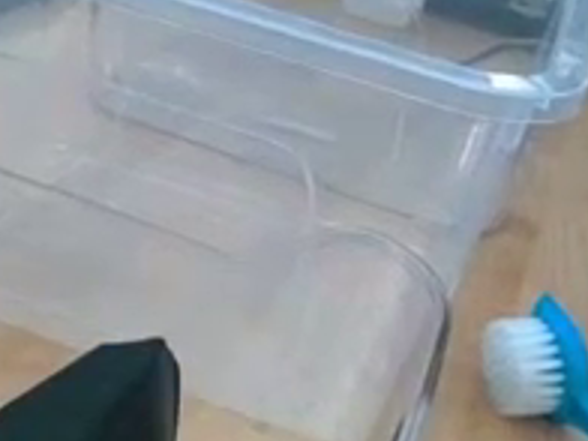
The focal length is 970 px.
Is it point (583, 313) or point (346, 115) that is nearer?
point (346, 115)

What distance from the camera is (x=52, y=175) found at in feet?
1.06

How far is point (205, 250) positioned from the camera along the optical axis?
31.6 cm

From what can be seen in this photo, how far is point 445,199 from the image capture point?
277mm

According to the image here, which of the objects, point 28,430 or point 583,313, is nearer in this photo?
point 28,430

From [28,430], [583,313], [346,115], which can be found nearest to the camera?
[28,430]

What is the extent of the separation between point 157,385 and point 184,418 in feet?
0.83

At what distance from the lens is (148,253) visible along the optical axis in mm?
325

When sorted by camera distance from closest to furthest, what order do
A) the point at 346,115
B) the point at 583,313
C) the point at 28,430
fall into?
the point at 28,430 < the point at 346,115 < the point at 583,313

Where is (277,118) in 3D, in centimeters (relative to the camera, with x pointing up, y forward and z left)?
(3.0, 28.0, 0.5)

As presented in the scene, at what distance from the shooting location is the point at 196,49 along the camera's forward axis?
27.6cm

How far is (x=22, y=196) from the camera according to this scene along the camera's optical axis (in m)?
0.33

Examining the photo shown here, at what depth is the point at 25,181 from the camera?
329 mm

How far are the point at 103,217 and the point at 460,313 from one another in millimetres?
174

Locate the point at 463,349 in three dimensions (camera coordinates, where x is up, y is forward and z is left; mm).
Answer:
(-53, 401, -69)

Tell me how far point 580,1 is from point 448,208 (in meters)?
0.10

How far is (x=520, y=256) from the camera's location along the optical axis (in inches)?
18.70

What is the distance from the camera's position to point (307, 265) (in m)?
0.31

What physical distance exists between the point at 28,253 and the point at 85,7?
4.05 inches

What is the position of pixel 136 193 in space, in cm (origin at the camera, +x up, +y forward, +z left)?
(0.9, 31.4, 5.1)

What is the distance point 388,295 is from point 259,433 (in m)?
0.07
